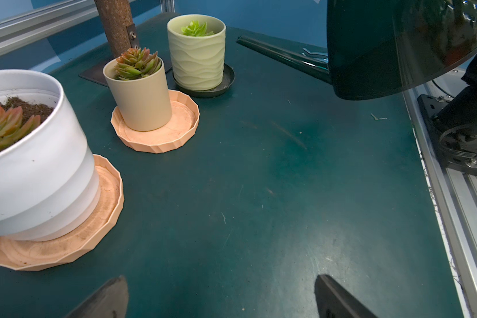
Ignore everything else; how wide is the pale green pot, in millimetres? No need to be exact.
approximately 99 mm
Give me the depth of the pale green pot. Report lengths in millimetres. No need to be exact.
approximately 336 mm
